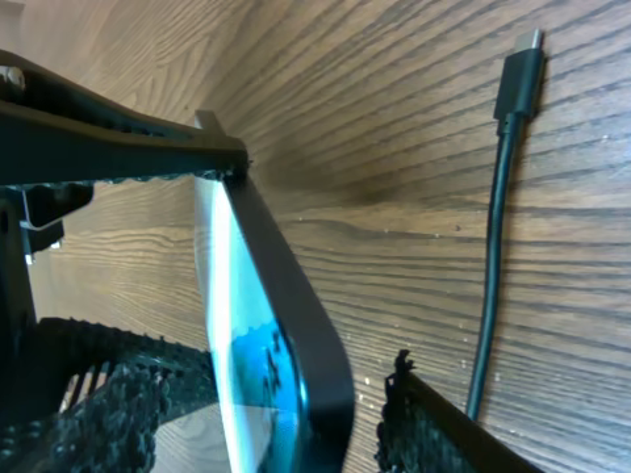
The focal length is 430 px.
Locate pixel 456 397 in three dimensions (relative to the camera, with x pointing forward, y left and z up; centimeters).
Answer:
(17.6, -5.6, -6.4)

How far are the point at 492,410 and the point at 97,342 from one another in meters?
0.15

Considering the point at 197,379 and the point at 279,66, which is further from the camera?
the point at 279,66

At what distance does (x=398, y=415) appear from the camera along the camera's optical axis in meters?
0.09

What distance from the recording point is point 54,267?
0.69 metres

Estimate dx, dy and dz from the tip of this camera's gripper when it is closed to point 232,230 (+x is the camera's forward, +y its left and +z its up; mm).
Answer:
(3, 10, 36)

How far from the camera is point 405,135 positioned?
0.585 feet

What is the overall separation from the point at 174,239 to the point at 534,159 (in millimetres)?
272

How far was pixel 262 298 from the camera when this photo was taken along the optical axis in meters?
0.07

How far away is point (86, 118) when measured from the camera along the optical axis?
0.11 metres

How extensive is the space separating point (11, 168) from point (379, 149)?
142mm

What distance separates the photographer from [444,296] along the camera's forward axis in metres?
0.17

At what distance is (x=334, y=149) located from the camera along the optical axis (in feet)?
0.68

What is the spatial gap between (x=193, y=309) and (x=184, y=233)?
0.06 m

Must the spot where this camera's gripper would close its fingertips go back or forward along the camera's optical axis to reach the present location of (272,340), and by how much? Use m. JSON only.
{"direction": "back", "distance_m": 0.030}

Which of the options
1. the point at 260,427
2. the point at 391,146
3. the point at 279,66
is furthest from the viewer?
the point at 279,66

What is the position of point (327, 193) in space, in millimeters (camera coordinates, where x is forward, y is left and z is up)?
(213, -6, 21)

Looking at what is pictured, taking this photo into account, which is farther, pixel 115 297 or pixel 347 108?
pixel 115 297

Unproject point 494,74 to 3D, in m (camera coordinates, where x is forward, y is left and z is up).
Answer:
(0.151, -0.061, 0.055)

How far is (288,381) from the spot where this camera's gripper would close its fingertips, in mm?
40

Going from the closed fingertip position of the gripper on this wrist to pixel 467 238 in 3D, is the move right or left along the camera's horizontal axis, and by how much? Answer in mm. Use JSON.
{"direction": "right", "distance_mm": 65}

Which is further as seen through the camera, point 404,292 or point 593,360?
point 404,292

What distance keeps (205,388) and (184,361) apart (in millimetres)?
14

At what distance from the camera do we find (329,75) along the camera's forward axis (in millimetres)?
203

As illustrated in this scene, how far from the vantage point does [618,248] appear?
133 mm

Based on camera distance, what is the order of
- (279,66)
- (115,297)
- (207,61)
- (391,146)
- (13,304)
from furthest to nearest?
(115,297) → (207,61) → (279,66) → (391,146) → (13,304)

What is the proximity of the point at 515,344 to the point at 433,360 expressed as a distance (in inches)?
1.40
